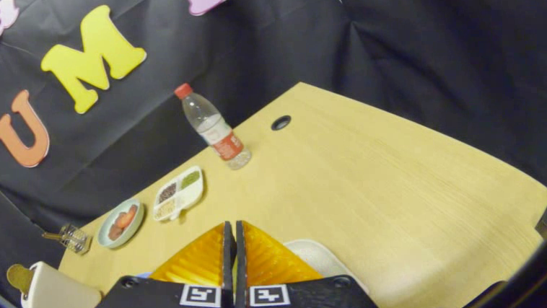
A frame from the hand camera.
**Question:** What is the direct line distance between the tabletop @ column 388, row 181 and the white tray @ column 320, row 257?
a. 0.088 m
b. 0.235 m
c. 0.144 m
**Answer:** c. 0.144 m

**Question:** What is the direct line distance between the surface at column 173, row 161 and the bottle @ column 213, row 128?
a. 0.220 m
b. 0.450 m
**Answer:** b. 0.450 m

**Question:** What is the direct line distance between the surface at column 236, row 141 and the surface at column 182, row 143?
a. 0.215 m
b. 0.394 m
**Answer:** b. 0.394 m

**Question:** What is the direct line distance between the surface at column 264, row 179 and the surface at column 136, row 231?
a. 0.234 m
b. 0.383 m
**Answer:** b. 0.383 m

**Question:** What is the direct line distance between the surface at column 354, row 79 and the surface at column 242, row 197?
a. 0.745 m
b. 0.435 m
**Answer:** a. 0.745 m

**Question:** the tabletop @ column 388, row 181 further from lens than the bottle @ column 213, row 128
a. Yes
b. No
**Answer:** b. No

